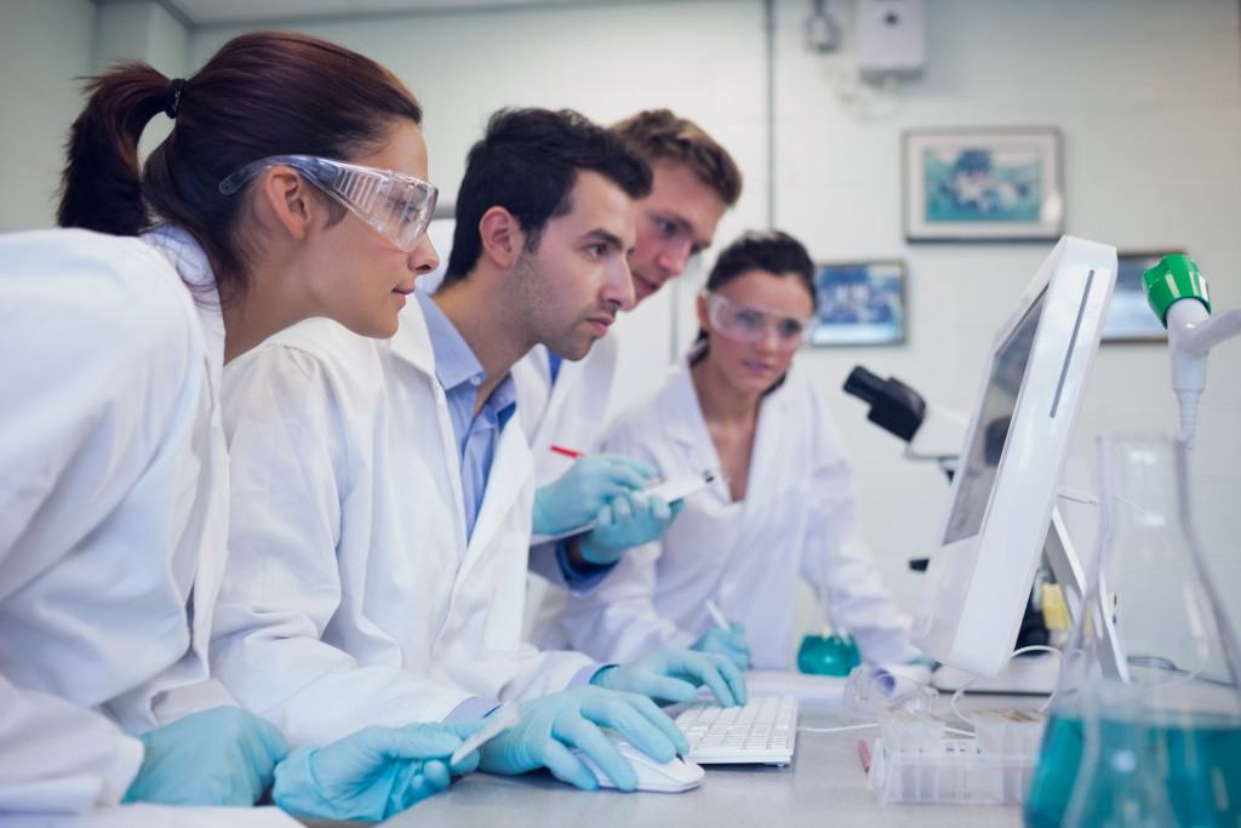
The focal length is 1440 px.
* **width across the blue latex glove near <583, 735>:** 9 centimetres
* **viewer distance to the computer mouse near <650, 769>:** 122 centimetres
